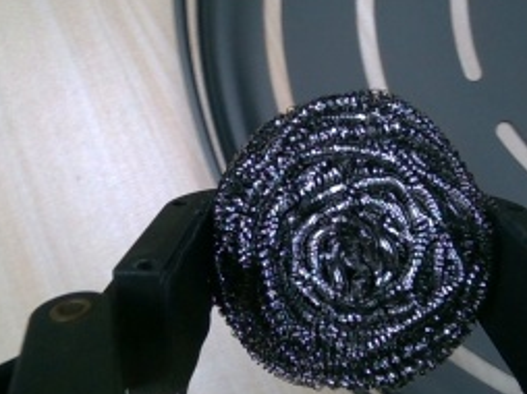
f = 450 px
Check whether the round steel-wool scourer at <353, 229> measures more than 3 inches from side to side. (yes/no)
no
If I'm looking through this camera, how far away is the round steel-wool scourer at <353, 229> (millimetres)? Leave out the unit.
71
